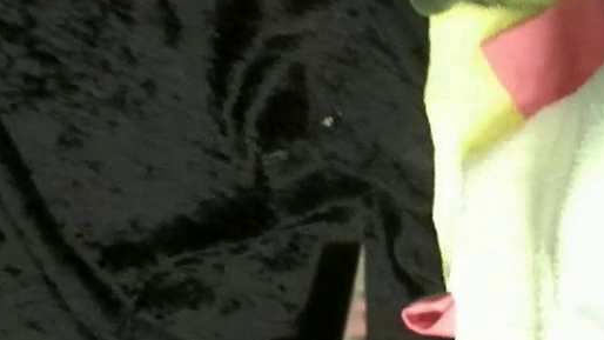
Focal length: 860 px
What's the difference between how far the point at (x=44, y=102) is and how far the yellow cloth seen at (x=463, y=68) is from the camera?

About 8.9 centimeters

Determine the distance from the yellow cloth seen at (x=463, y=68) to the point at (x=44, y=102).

About 19.1 centimeters

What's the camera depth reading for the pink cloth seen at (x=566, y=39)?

About 28.8 centimeters

